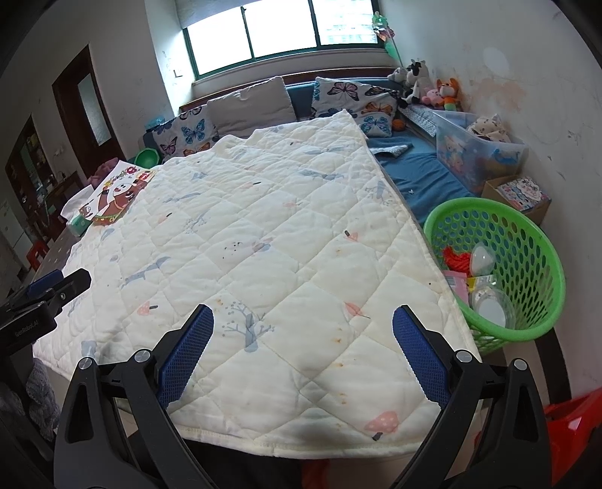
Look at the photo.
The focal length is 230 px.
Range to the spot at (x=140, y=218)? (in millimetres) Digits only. 421
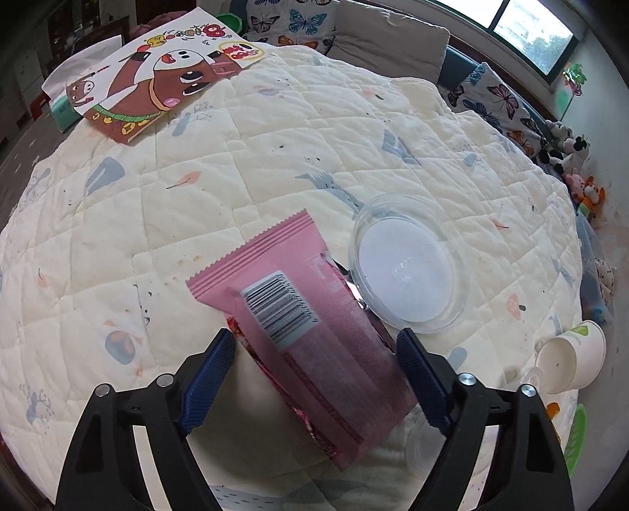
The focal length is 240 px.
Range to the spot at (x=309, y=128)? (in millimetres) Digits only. 193
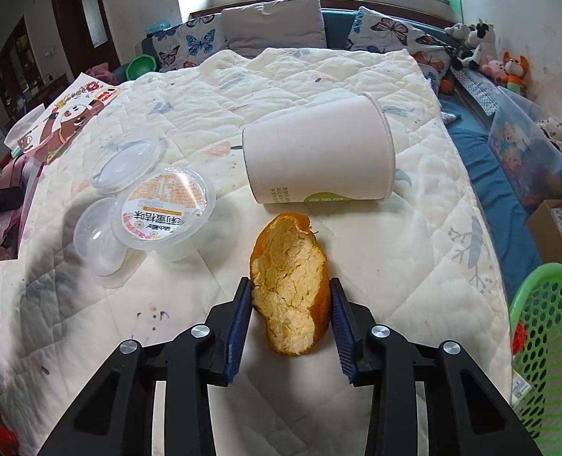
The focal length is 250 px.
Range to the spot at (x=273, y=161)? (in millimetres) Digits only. 133
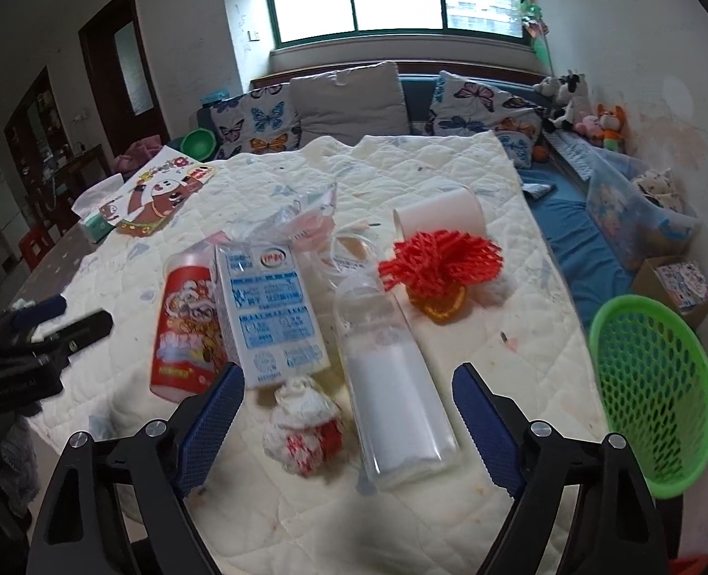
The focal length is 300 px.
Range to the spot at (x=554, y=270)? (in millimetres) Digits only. 287
